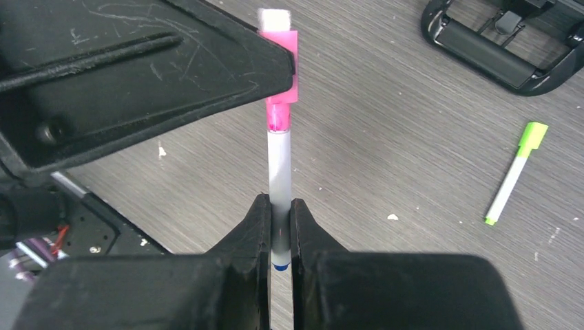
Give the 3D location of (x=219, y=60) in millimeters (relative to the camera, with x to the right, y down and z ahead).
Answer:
(-21, -33, 91)

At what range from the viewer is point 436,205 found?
30.9 centimetres

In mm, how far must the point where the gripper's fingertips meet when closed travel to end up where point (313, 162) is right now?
184

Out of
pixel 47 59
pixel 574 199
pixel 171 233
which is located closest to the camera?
pixel 47 59

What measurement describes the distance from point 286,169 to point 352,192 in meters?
0.22

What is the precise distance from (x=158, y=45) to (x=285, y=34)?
0.04 m

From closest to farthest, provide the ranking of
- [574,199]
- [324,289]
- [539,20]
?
[324,289] → [539,20] → [574,199]

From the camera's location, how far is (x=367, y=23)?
12.21 inches

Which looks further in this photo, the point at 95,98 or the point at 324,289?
the point at 95,98

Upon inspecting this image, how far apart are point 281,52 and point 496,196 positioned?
0.974ft

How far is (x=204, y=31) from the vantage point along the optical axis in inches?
3.42

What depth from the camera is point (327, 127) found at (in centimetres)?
32.4

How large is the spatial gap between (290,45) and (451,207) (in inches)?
11.03

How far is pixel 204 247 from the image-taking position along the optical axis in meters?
0.36

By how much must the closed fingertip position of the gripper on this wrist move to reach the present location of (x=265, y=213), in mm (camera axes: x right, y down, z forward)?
(-6, 0, -30)

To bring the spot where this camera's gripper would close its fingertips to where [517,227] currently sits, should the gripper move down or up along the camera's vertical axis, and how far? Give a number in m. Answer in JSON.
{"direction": "down", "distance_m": 0.042}

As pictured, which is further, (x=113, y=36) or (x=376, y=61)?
(x=376, y=61)

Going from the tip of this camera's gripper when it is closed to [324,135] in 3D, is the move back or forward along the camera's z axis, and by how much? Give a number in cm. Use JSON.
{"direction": "forward", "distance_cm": 17.6}

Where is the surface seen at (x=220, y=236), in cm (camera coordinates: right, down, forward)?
(-8.1, 8.1, 35.6)

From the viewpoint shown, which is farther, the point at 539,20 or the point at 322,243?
the point at 539,20

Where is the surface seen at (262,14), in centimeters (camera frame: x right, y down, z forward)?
(-0.8, -4.8, 9.3)

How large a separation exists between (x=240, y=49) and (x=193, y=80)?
0.056 feet

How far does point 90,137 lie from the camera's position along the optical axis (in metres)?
0.09

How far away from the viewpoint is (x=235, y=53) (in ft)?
0.30

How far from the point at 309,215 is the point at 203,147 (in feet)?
0.86

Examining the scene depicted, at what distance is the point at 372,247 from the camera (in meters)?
0.32

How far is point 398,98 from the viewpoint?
1.015ft
